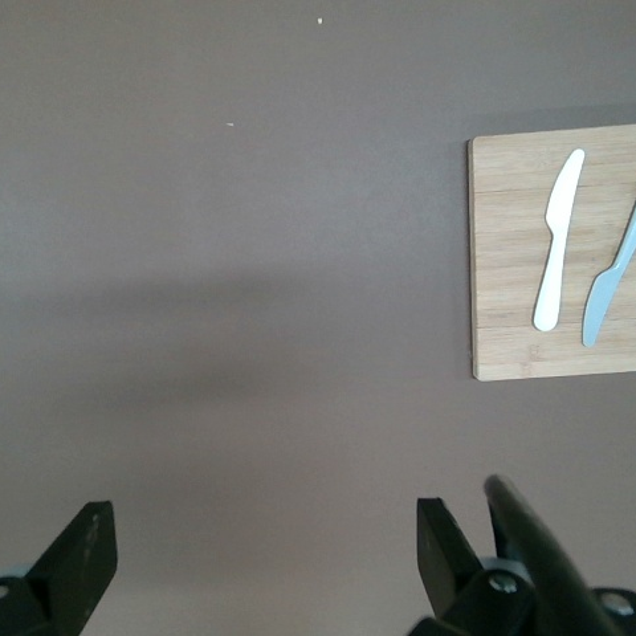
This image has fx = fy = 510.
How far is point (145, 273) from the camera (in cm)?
51.9
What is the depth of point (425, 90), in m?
0.487
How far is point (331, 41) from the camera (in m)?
0.481
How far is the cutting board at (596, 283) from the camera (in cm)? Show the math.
True size ≈ 24.0 cm
Opposite edges: (593, 129), (599, 373)
Size in pixels = √((599 - 593)² + (373 - 129)²) = 244 px
Distance from the camera = focal length × true size / size in pixels = 510 × 24.0 / 244 = 50.2 cm
